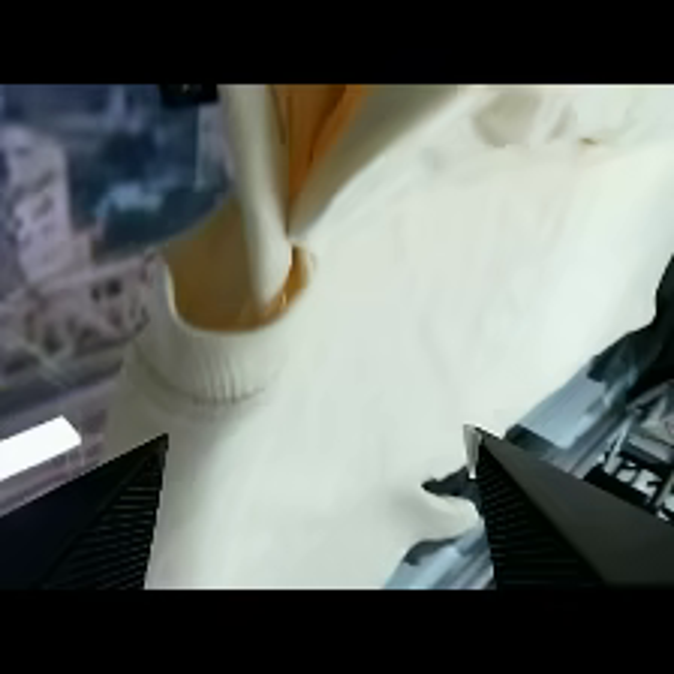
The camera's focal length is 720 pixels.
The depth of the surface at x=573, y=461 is 85 centimetres.
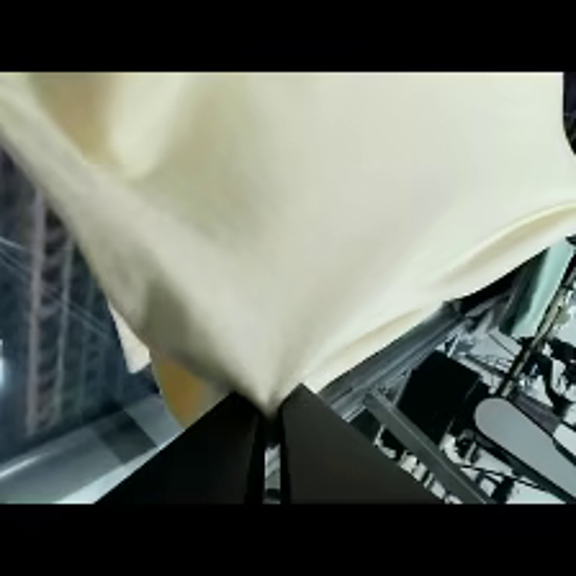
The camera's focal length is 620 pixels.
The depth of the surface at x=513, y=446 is 75 centimetres.
